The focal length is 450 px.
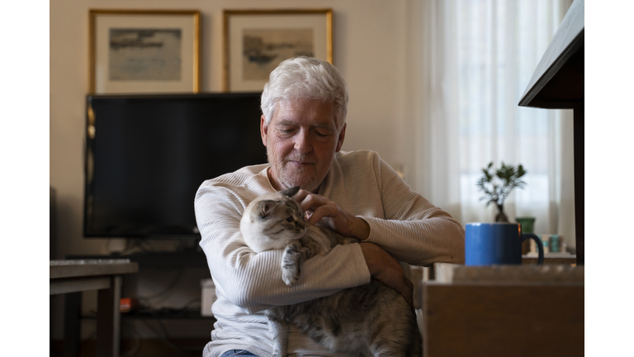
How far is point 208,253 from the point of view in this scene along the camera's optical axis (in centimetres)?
104

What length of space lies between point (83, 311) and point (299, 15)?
2.55 metres

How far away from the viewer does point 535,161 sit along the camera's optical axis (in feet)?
9.50

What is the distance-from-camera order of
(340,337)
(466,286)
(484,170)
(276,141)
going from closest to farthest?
1. (466,286)
2. (340,337)
3. (276,141)
4. (484,170)

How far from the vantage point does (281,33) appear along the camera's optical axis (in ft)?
10.2

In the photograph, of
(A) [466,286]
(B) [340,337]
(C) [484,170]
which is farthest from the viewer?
(C) [484,170]

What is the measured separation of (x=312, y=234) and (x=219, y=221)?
237mm

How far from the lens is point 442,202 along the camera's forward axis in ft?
9.69

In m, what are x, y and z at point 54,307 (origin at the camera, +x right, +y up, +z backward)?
(-1.82, -0.90, -3.09)

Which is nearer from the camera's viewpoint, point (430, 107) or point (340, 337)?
point (340, 337)

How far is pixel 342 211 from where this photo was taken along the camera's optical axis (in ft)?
3.37

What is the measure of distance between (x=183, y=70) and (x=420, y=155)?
1.75 meters

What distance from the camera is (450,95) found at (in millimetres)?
2961

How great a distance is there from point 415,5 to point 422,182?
1202 mm

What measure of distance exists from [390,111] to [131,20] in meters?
1.94

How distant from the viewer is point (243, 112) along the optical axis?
2848mm

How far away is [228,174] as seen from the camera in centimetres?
131

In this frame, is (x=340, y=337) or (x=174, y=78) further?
(x=174, y=78)

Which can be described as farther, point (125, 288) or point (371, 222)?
point (125, 288)

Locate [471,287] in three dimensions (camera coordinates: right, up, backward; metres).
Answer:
(0.18, -0.13, -0.52)

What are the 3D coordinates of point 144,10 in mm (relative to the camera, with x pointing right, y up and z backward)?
(-1215, 1181, -3129)

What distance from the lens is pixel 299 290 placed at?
2.86 ft

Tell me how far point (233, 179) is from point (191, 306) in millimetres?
2090
